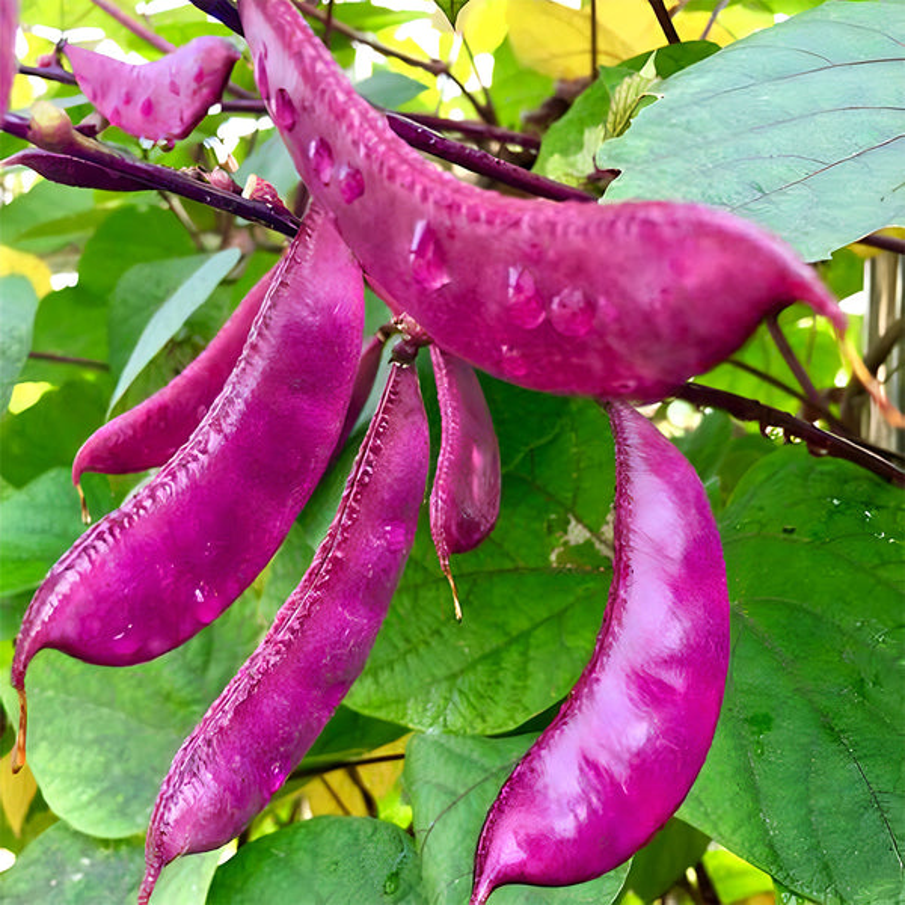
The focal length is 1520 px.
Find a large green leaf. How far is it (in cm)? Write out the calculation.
Pixel: (507, 584)
Edges: (432, 729), (595, 406)
Size in the image = √((595 - 432)² + (729 - 406)²) = 362 px
Actual size ≈ 7.7 cm
Distance = focal length · actual size / size in the image = 1520 · 7.7 / 362 = 32.3 cm
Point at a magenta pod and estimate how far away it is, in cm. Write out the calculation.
Pixel: (216, 481)
Edges: (17, 762), (361, 278)
Size in the image = √((361 - 17)² + (762 - 278)²) = 594 px
Actual size ≈ 9.3 cm
Distance = focal length · actual size / size in the image = 1520 · 9.3 / 594 = 23.8 cm
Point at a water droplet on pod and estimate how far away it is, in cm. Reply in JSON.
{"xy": [427, 258], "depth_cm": 19.4}
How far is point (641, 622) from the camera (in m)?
0.23
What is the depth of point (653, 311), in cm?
17.9
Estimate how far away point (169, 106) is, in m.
0.25
